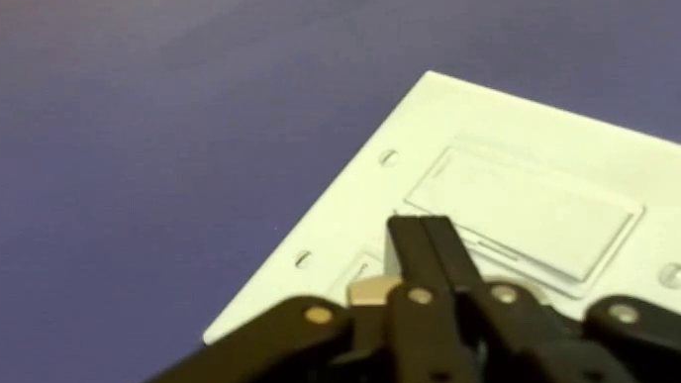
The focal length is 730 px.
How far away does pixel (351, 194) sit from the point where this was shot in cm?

24.9

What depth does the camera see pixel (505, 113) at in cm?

24.3

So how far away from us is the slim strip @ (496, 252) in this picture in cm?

21.4

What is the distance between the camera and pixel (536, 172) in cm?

22.5

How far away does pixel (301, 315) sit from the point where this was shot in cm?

11.8

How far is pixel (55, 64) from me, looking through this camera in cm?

39.5

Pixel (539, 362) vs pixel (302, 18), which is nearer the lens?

pixel (539, 362)

